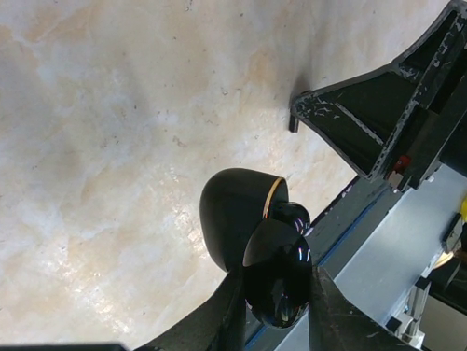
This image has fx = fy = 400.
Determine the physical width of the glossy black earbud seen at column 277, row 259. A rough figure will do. The width of the glossy black earbud seen at column 277, row 259 is 2 cm.
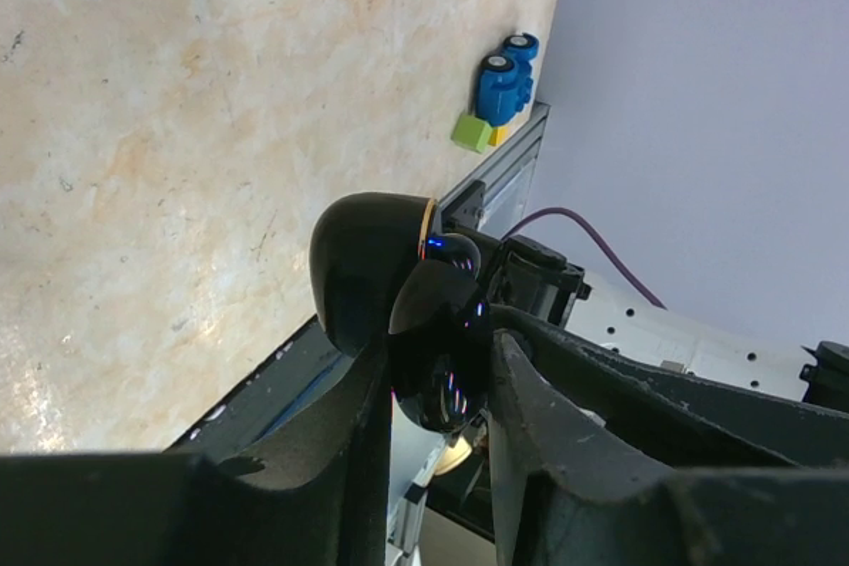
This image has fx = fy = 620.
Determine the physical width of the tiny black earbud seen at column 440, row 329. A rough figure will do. The width of the tiny black earbud seen at column 440, row 329 is 2 cm.
